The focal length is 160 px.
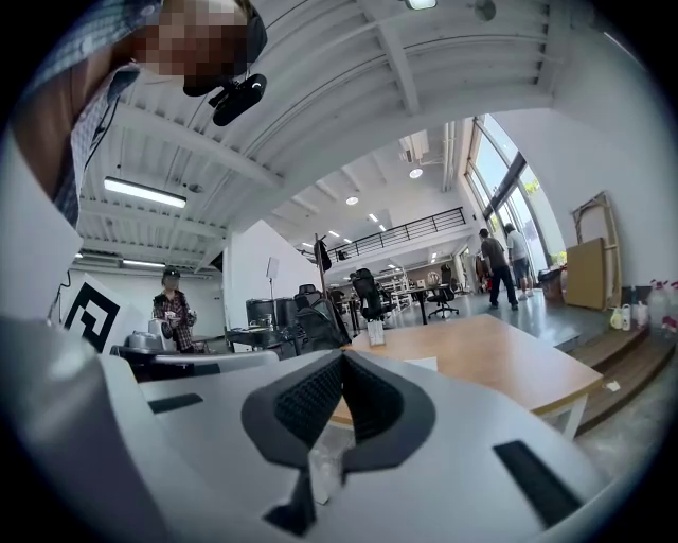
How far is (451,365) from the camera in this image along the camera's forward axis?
1.454 ft

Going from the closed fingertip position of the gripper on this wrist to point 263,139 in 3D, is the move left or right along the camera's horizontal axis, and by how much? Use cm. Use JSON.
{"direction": "left", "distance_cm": 90.6}

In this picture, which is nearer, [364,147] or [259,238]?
[364,147]

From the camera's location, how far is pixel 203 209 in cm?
215.6

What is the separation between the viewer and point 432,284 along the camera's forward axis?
194.7cm

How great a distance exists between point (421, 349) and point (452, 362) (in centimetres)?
21.8

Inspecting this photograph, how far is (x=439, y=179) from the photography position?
16.105 ft

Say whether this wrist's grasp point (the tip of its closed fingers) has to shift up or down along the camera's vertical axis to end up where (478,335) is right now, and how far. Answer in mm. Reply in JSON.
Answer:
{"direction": "down", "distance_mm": 253}

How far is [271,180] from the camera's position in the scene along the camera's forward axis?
6.140ft

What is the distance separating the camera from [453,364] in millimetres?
446

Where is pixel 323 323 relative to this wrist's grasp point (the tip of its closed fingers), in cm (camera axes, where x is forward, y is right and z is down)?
(107.3, -15.1, 34.3)

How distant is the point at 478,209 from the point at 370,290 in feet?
16.02

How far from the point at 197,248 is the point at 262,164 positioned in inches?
127.89

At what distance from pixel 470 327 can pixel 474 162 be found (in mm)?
5626

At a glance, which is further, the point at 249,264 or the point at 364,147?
the point at 249,264

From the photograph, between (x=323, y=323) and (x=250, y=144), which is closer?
(x=323, y=323)

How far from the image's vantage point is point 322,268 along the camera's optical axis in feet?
4.72

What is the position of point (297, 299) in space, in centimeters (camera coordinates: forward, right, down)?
(278.4, -84.8, 49.6)

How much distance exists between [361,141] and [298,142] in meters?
0.75

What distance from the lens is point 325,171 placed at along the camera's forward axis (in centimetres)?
177.4

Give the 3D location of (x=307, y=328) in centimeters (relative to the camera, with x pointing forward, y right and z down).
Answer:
(125.7, -30.1, 46.2)

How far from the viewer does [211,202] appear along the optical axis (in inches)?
81.25

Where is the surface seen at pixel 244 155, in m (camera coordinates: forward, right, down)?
(1.501, -1.218, -1.418)

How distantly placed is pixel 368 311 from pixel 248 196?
2683 mm

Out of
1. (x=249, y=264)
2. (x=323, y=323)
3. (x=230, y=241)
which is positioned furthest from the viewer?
(x=249, y=264)

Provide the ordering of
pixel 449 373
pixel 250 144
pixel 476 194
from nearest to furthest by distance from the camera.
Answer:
1. pixel 449 373
2. pixel 250 144
3. pixel 476 194

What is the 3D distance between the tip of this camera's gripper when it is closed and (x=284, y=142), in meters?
2.21
